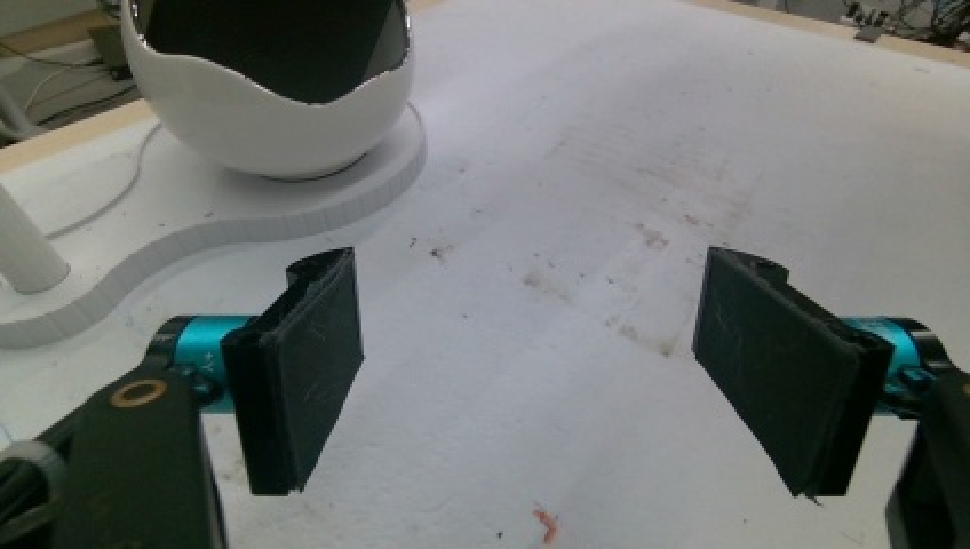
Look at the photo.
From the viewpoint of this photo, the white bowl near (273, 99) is 21.2 cm away.
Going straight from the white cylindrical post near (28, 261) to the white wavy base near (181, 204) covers 6.8 cm.
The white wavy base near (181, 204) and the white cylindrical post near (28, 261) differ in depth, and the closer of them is the white cylindrical post.
